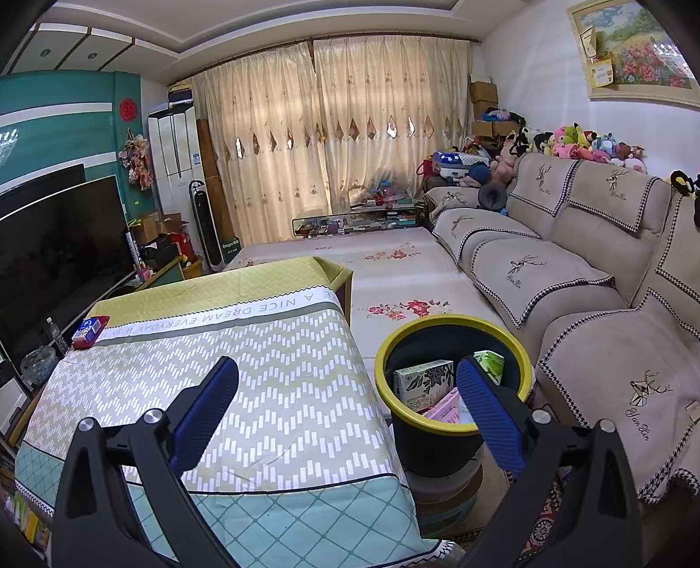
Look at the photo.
Does the camera see pixel x=258, y=346 at a greater distance than pixel x=154, y=221? Yes or no? no
What's the z-distance of pixel x=208, y=306 from the camera? about 0.49 m
Pixel x=511, y=81: more than 0.85 m from the lens or not? Yes or no? yes
